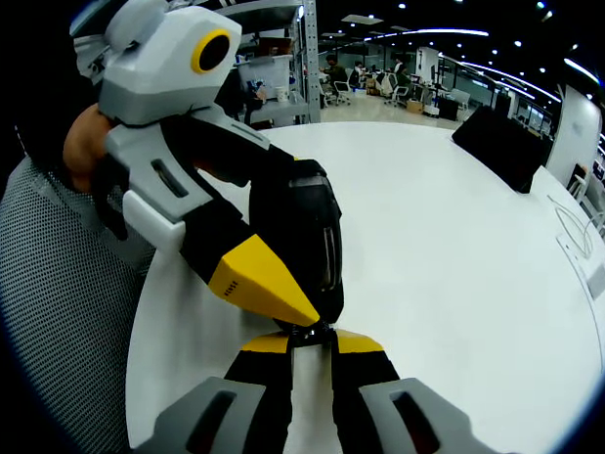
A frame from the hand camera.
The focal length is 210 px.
> What depth does the camera see the spot at pixel (x=473, y=205) at? A rough figure will do.
0.20 m
> Is the camera closer to the spot at pixel (x=442, y=356) than to the spot at pixel (x=205, y=100)?
Yes
> So how far away from us is the spot at pixel (x=398, y=68) in this picture? A rough figure will do.
3.77 m
> Distance of the spot at pixel (x=357, y=324) from the lens? A rough figure will do.
0.12 m
> depth of the spot at pixel (x=405, y=368)
A rough figure will do.
0.09 m
> So how far away from us is the spot at pixel (x=341, y=202) in this picture? A rough figure will do.
0.21 m
